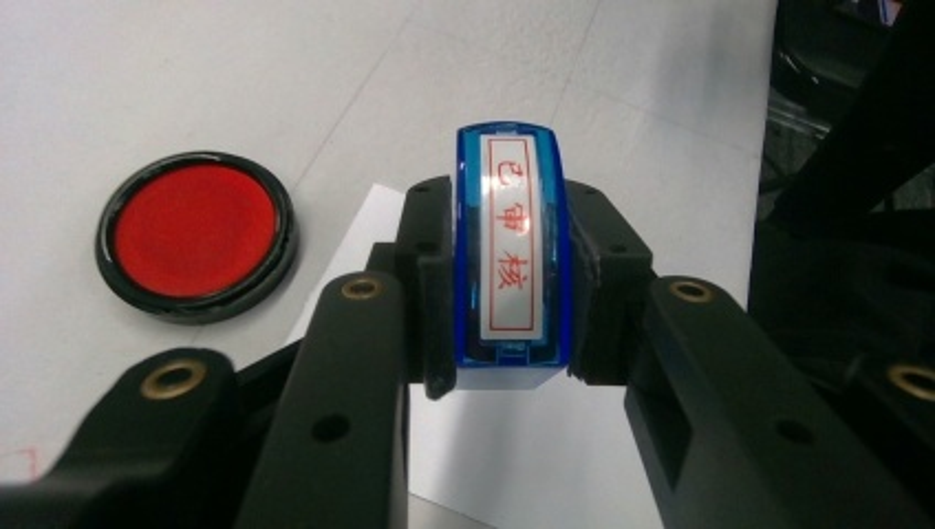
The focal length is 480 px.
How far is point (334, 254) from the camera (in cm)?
19.2
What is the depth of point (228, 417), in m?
0.061
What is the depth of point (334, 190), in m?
0.205
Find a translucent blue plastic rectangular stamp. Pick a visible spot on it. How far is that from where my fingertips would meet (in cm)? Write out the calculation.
Where the fingertips would meet: pixel (488, 243), depth: about 10.8 cm
Translucent blue plastic rectangular stamp: pixel (510, 212), depth: about 9.2 cm
Forward = object depth - fingertip depth = 9.2 - 10.8 = -1.6 cm
Right of the fingertips: about 0.4 cm
Down from the fingertips: about -0.5 cm
Distance = sqrt(forward^2 + right^2 + down^2) = sqrt((-1.6)^2 + 0.4^2 + (-0.5)^2) = 1.7 cm
